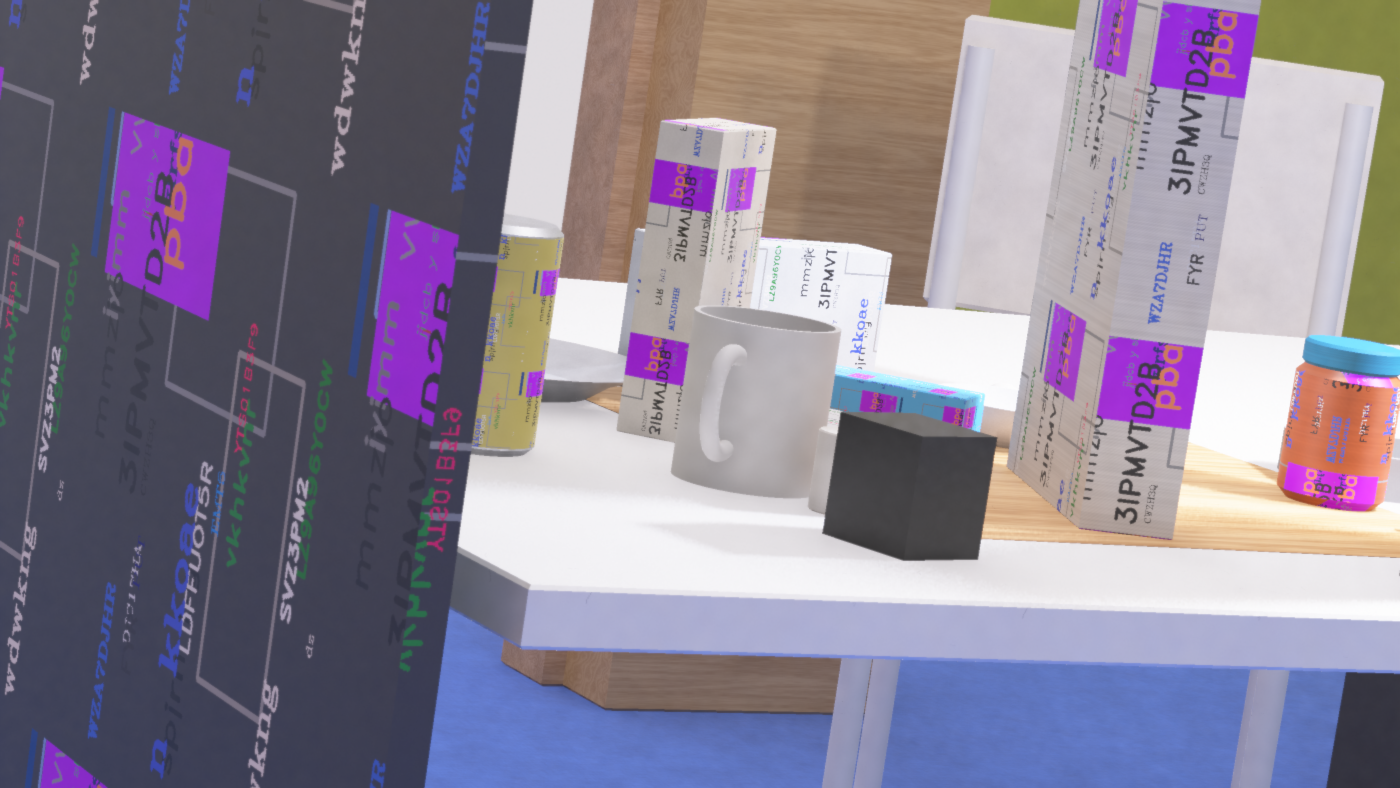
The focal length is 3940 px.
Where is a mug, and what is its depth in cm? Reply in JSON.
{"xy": [754, 400], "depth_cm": 205.4}
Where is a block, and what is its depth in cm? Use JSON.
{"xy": [909, 486], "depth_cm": 193.3}
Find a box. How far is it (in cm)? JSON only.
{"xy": [691, 256], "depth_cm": 218.7}
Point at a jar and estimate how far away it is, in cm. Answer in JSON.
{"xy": [1341, 424], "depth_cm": 230.3}
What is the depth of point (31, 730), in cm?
208.7
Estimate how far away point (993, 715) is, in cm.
474.5
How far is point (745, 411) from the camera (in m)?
2.06
